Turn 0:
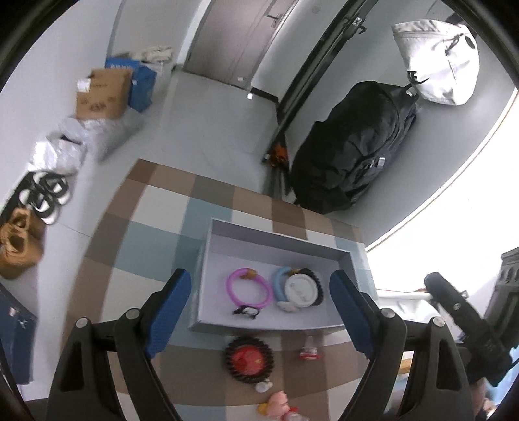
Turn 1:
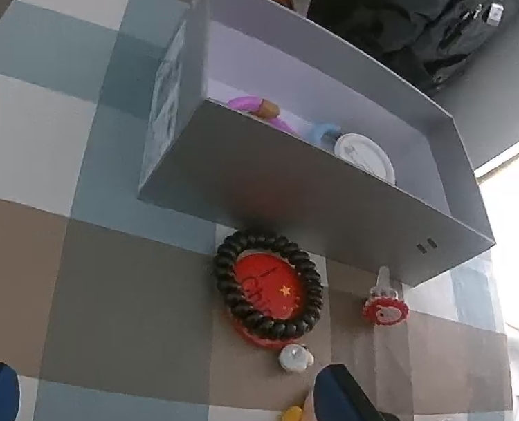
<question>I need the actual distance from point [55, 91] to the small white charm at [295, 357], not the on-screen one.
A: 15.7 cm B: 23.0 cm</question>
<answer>A</answer>
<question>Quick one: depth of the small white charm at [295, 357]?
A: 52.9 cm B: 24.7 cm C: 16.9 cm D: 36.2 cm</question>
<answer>C</answer>
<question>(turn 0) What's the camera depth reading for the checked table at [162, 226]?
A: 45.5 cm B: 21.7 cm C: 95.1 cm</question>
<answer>B</answer>
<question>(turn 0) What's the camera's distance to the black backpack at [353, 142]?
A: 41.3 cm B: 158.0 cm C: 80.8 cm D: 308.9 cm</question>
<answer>A</answer>
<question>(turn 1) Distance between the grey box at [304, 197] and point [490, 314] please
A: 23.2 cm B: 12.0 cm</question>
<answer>A</answer>
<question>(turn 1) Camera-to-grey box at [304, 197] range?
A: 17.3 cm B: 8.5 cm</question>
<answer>A</answer>
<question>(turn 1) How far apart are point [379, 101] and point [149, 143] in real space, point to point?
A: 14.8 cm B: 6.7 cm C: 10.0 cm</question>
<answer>A</answer>
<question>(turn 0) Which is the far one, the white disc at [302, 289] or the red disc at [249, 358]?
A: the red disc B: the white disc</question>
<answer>B</answer>
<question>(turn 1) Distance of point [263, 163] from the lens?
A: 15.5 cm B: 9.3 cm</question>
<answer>A</answer>
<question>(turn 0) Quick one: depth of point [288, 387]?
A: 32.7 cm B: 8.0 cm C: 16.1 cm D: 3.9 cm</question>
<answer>C</answer>
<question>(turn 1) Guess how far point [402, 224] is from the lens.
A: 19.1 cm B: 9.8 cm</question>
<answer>A</answer>
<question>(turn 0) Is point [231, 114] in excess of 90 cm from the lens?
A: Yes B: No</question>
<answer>A</answer>
